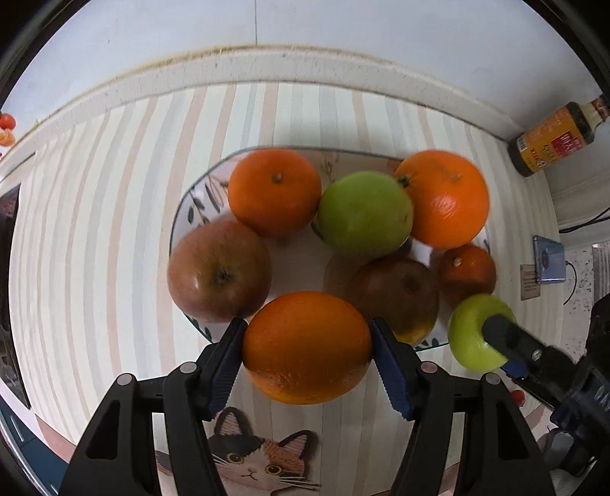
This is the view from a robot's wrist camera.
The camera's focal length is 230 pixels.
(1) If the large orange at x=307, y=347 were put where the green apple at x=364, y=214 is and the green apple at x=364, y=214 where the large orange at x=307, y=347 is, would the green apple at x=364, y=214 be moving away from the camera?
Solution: No
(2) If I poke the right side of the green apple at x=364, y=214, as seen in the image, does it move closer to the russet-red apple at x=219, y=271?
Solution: Yes
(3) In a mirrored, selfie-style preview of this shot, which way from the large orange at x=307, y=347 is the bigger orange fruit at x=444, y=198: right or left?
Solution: Left
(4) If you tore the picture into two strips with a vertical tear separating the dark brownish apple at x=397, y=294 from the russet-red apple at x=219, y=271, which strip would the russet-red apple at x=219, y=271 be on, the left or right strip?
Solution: Left
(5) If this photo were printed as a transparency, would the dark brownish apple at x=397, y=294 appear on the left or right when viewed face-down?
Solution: Left
